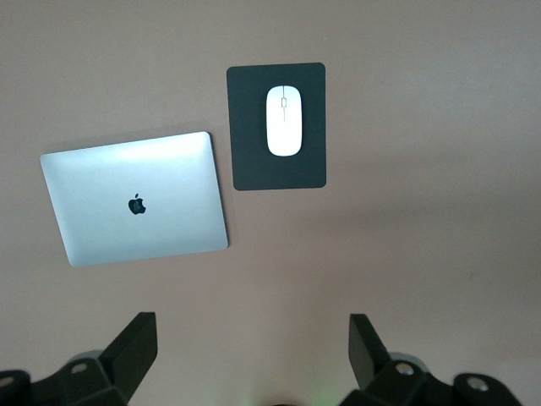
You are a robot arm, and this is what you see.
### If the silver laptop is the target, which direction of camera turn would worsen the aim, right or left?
Right

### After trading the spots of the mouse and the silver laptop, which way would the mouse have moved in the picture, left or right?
Left

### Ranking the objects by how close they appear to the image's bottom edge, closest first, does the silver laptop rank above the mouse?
Yes

